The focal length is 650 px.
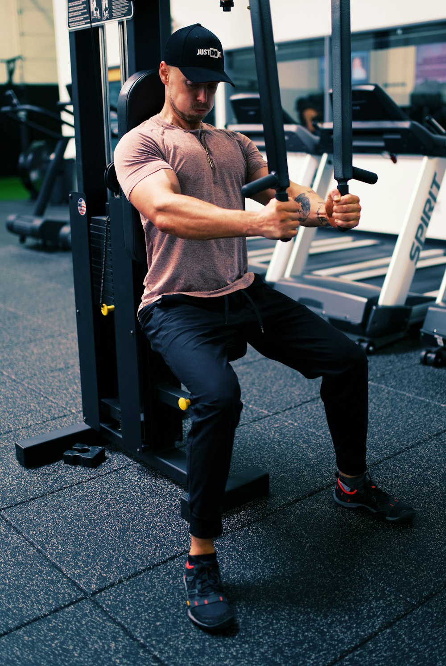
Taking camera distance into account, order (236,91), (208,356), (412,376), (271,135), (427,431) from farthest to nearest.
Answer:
(236,91), (412,376), (427,431), (208,356), (271,135)

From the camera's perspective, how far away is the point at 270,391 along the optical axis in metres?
2.95

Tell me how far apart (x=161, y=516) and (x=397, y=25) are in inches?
203

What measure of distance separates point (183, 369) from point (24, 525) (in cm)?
73

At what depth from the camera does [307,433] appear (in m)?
2.52

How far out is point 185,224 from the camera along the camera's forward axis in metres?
1.60

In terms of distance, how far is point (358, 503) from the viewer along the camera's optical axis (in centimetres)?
198

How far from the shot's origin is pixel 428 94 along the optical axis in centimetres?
582

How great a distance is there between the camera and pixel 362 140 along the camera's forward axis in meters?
3.71

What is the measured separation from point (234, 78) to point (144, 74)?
5.65 meters

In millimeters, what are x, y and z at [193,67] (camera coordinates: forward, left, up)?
(1733, 78, 706)

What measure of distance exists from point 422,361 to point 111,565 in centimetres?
203

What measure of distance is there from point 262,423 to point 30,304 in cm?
243

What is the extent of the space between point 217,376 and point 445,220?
15.6 feet

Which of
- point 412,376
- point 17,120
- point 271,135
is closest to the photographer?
point 271,135

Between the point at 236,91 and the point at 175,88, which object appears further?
the point at 236,91

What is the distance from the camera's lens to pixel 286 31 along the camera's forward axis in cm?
638

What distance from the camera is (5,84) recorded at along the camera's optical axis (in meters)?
11.7

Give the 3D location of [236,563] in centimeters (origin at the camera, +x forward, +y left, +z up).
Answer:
(177, -4, -62)

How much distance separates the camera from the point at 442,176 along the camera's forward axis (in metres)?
3.56

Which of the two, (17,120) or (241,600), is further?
(17,120)

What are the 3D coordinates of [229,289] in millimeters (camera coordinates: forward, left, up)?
(1896, -19, 125)
